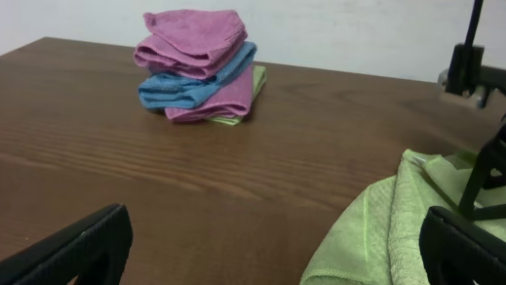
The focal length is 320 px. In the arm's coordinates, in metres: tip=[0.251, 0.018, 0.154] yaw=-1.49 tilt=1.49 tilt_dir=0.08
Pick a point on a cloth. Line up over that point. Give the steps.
Cloth: at (403, 227)
Going straight down, the gripper lands: below the image
Offset right in the image: about 0.132 m
Offset up in the image: about 0.127 m
Image right, in the arm's axes = (cos(yaw), sin(yaw)) = (cos(-1.49), sin(-1.49)) = (0.081, -0.997)
Image up, in the arm's axes = (-sin(yaw), cos(yaw)) = (0.997, 0.081)
Move = offset right * image right + offset up * image up = 0.132 * (0.081, -0.997) + 0.127 * (0.997, 0.081) = (0.137, -0.121) m
Target = tip + move = (0.251, 0.018) + (0.137, -0.121) = (0.388, -0.103) m
Distance to move = sqrt(0.137^2 + (-0.121)^2) = 0.183 m
Lined up before the move (within 0.02 m)? 0.183 >= 0.02, so no
